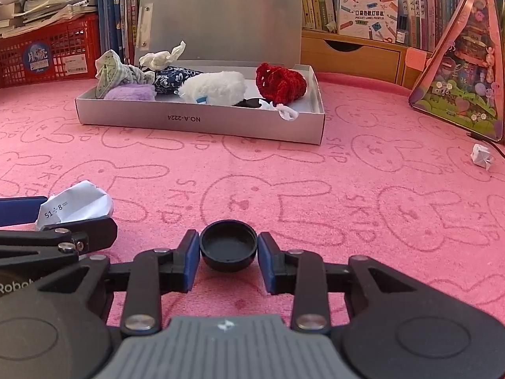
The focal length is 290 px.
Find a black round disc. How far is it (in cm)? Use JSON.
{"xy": [226, 242], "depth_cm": 15.5}
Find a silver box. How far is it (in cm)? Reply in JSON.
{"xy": [237, 20], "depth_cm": 48.8}
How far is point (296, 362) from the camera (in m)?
0.044
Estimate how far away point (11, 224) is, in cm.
14.9
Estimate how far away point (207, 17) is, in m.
0.498
